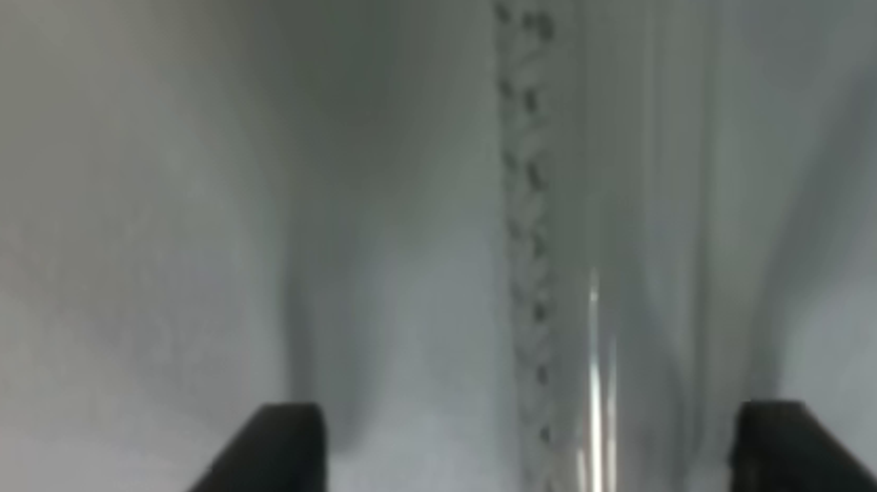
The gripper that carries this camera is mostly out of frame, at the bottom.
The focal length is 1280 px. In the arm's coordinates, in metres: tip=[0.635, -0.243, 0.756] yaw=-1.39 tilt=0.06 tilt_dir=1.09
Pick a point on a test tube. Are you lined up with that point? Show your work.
Test tube: pixel (592, 186)
Where the gripper would land: (513, 435)
Gap right in the picture ≈ 0.006 m
Gap up in the picture ≈ 0.027 m
Picture right, in the arm's axes = (cos(yaw), sin(yaw)) = (cos(-1.39), sin(-1.39)) = (0.180, -0.984)
Picture up, in the arm's axes = (-sin(yaw), cos(yaw)) = (0.984, 0.180)
Move = gap right × picture right + gap up × picture up = 0.006 × (0.180, -0.984) + 0.027 × (0.984, 0.180) = (0.028, -0.001) m
Goal = tip + move = (0.635, -0.243) + (0.028, -0.001) = (0.663, -0.244) m
Distance to move = √(0.028² + (-0.001)²) = 0.028 m
Lined up (within 0.02 m)? 0.028 ≥ 0.02, so no
